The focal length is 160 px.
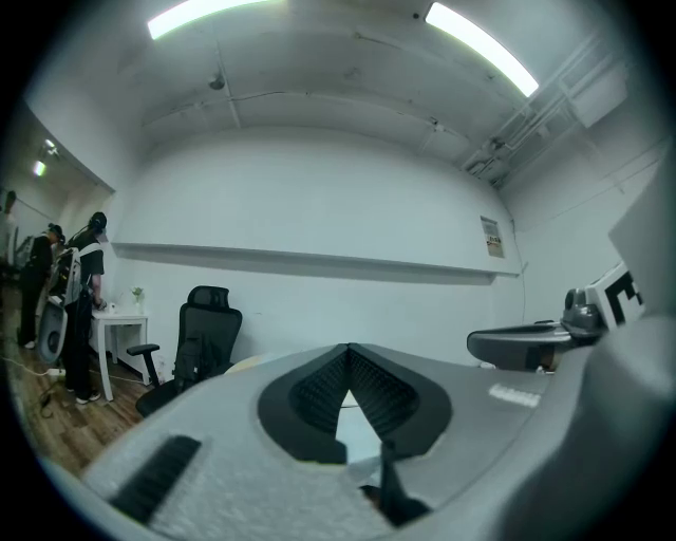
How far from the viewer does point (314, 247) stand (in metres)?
1.230

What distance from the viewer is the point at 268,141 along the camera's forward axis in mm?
1396

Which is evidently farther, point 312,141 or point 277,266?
point 312,141

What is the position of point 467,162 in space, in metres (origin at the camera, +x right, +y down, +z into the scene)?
(1.844, -1.546, 1.684)

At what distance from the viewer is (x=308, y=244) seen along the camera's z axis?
1.229m

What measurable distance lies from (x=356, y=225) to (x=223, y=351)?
1.391 metres

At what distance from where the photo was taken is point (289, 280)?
1.303 m

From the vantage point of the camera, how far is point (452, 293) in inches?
59.79

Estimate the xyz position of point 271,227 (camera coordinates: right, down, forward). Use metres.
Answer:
(-0.551, -0.332, 1.212)

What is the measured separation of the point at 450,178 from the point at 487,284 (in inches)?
58.75

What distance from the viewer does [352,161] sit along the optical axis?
148.0 cm

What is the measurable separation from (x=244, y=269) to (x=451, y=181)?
2612 mm

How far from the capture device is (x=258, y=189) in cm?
126.0

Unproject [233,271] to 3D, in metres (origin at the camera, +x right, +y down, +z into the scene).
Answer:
(-0.926, 0.021, 1.241)

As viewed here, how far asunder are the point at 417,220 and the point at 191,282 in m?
2.234

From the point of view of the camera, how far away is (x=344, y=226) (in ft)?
4.288

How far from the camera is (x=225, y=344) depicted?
89.0cm

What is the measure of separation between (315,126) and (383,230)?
153.0 cm

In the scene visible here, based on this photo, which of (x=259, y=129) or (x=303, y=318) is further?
(x=259, y=129)

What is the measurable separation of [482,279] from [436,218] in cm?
104.7

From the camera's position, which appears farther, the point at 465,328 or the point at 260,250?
the point at 465,328
